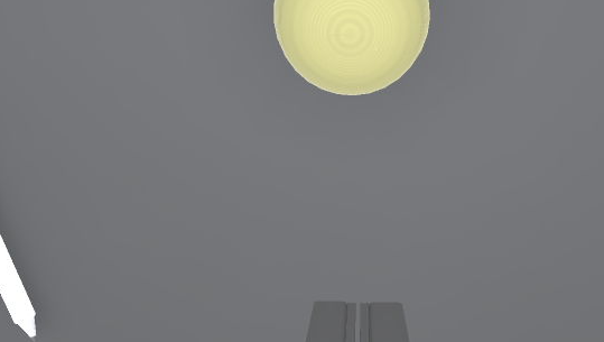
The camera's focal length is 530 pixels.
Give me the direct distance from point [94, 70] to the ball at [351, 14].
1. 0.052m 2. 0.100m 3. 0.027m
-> 2.
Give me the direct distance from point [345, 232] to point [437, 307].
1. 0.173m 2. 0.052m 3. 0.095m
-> 2.
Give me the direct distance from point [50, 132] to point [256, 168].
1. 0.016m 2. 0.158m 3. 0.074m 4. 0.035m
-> 3.
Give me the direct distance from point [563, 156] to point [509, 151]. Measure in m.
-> 0.019m
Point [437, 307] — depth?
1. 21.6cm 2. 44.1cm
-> 1.
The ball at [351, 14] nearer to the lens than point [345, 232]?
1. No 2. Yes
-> 2.
